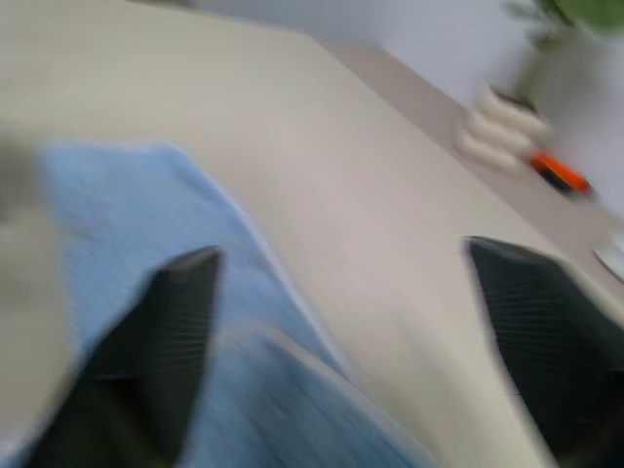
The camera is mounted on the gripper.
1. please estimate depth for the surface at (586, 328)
63 mm
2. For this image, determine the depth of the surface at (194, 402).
78 mm
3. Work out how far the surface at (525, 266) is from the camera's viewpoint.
79 mm
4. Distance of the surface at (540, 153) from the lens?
549 mm
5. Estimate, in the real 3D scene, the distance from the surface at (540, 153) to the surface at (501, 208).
210 mm
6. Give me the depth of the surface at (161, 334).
65 mm
